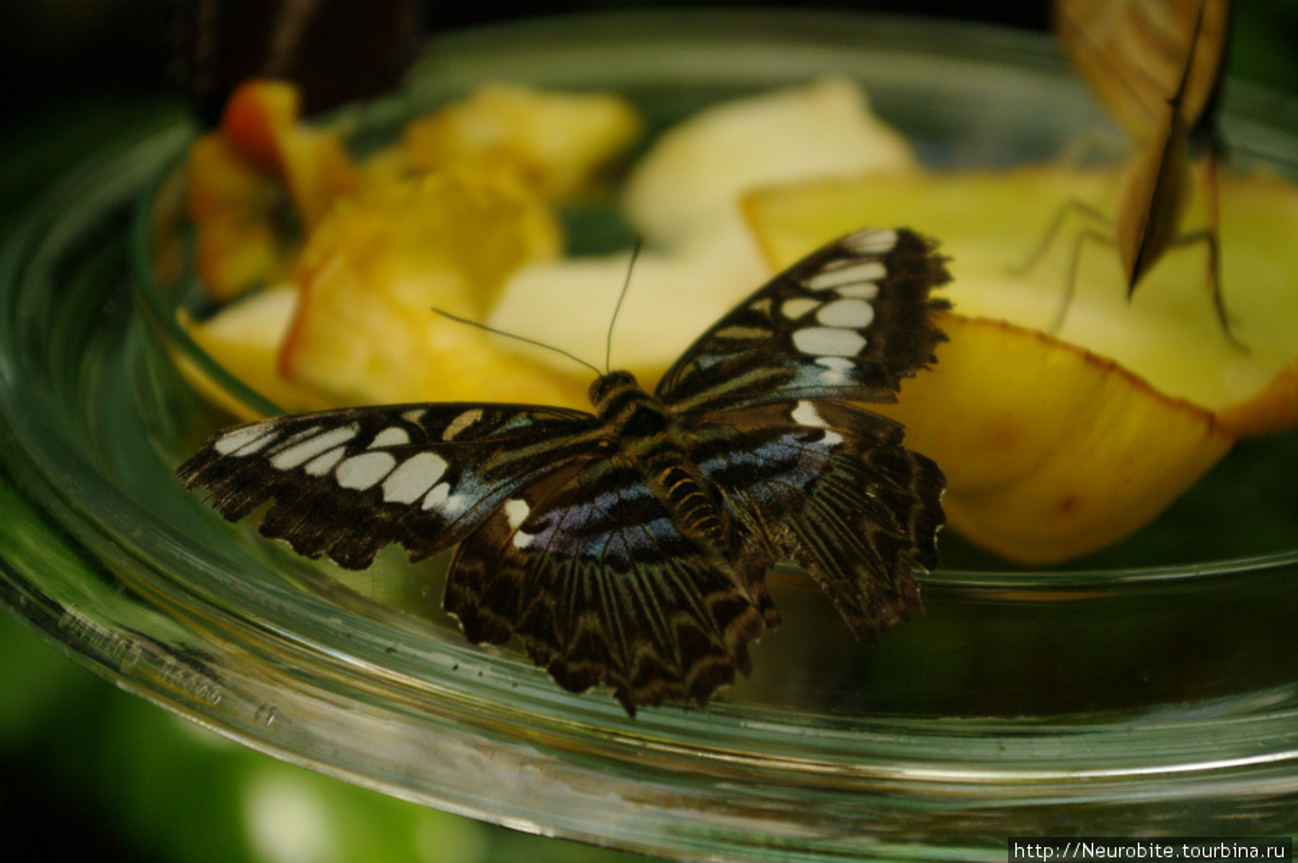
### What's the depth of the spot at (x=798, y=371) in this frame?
~183 millimetres

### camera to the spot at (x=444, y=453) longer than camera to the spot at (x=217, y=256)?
no

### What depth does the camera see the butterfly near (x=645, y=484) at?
~171 millimetres

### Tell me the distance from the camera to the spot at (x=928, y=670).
~168 millimetres

